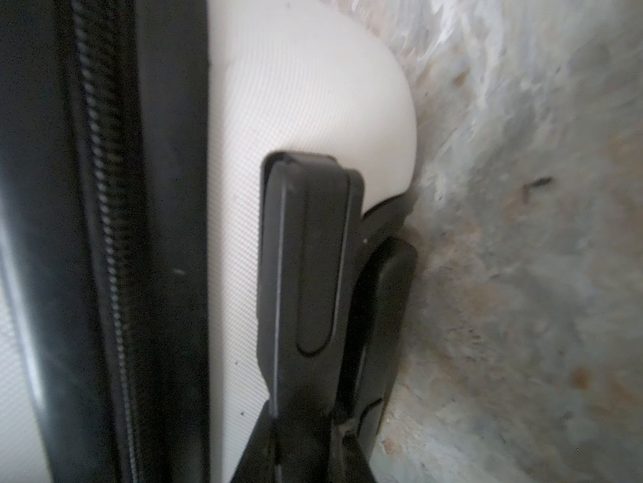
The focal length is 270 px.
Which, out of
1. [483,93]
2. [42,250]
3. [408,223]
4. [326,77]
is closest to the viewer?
[42,250]

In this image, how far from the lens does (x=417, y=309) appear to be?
0.121 metres

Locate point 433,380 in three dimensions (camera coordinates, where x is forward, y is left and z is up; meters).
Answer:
(0.114, -0.046, -0.054)

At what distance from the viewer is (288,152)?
0.065m

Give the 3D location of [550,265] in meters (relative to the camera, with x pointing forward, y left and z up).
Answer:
(0.082, -0.063, -0.007)

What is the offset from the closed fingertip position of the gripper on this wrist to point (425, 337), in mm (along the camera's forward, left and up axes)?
(28, -54, 18)

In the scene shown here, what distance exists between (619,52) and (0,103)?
0.411ft

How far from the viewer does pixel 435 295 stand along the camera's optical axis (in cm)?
11.4

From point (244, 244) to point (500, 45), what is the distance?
3.86 inches

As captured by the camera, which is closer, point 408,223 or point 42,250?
point 42,250

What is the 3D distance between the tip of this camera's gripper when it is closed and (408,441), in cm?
6.9

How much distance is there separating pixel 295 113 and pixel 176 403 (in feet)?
0.253

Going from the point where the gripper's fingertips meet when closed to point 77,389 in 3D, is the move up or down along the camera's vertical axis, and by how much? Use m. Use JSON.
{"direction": "up", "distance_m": 0.027}

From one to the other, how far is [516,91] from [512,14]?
0.022 m

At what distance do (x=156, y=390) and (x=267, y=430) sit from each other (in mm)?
30

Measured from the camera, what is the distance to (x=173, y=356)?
0.208 ft

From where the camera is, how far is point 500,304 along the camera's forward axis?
0.306 feet

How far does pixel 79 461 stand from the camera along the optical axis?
54mm

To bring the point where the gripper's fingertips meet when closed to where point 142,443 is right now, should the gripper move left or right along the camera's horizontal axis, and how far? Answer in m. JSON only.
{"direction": "left", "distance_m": 0.036}

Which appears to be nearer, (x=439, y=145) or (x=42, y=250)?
(x=42, y=250)

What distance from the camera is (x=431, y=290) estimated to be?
0.379 ft

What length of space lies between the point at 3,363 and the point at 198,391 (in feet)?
0.133

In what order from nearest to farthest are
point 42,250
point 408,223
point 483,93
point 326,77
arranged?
point 42,250, point 326,77, point 483,93, point 408,223

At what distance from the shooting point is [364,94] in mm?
81

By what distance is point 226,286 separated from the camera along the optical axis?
0.218ft

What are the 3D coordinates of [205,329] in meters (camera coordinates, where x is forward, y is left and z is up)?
(0.066, 0.030, -0.021)

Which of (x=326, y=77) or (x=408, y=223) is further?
(x=408, y=223)
